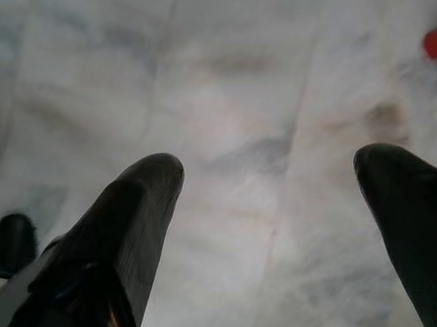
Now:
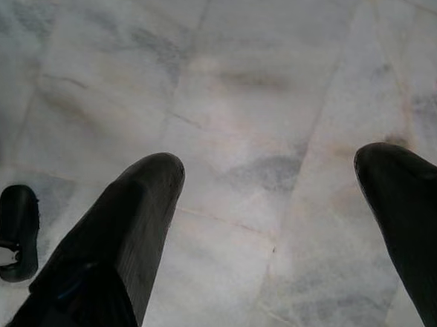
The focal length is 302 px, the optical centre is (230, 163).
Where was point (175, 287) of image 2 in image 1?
[178, 281]
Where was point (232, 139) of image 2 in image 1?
[219, 126]
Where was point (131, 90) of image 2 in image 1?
[111, 88]
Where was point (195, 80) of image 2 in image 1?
[174, 71]
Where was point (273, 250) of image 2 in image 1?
[273, 234]
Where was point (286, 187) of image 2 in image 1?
[279, 168]
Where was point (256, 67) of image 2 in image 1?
[234, 51]
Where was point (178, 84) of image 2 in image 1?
[157, 76]
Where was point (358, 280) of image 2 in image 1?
[362, 253]
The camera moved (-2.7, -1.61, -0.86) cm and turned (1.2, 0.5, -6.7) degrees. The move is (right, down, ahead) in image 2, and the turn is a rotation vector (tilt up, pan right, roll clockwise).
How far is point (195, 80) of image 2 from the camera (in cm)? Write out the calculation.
Same point in image 1: (174, 71)
Lens distortion: small
Corrected for the turn = (174, 71) rotated by (-1.2, -0.5, 6.7) degrees = (182, 72)
Shift in x = 182 - 195 = -13 px
Pixels from centre = 182 - 230 = -48 px
Depth = (focal length * move right - pixels from centre * move ahead) / shift = (302 * (-2.7) - (-48) * (-0.86)) / (-13) = (-815.4 - 41.28) / (-13) = -856.68 / (-13) = 65.9 cm
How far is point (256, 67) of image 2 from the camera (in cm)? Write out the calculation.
Same point in image 1: (234, 51)
Lens distortion: small
Corrected for the turn = (234, 51) rotated by (-1.2, -0.5, 6.7) degrees = (244, 59)
Shift in x = 244 - 256 = -12 px
Pixels from centre = 244 - 230 = 14 px
Depth = (focal length * move right - pixels from centre * move ahead) / shift = (302 * (-2.7) - 14 * (-0.86)) / (-12) = (-815.4 - (-12.04)) / (-12) = -803.36 / (-12) = 66.9 cm
